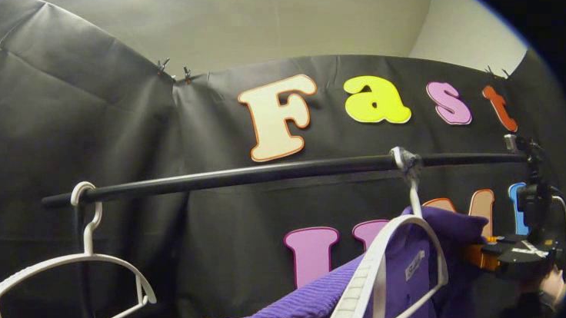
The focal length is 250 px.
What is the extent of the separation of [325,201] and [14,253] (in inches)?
28.10

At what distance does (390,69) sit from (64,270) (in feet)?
3.861

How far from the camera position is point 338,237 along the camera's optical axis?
0.630m

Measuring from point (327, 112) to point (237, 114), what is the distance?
309mm

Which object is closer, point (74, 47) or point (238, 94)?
point (74, 47)

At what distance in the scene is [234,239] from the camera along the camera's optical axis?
2.117 ft

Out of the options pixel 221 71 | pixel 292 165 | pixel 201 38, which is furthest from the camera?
pixel 201 38

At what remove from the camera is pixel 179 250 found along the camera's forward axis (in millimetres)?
612

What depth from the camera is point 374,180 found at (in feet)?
2.262

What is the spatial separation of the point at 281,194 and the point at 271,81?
0.489 meters

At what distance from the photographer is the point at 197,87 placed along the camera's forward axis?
0.952m

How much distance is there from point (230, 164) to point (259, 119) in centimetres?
20.1

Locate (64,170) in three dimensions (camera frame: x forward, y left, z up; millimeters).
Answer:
(320, 390, -2)

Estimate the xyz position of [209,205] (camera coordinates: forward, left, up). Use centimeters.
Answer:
(69.7, 21.8, -15.6)

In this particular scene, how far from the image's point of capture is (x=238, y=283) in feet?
1.910

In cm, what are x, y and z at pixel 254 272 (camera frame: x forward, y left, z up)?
(59.8, 6.5, -34.6)

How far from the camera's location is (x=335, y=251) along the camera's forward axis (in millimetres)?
613

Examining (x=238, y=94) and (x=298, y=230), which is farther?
(x=238, y=94)

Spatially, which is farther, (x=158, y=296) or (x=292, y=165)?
(x=158, y=296)

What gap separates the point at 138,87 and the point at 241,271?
0.712 metres

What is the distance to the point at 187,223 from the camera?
67.5cm

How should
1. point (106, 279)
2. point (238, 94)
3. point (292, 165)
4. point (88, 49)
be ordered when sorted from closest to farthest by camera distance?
1. point (292, 165)
2. point (106, 279)
3. point (88, 49)
4. point (238, 94)

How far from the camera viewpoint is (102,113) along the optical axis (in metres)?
0.473
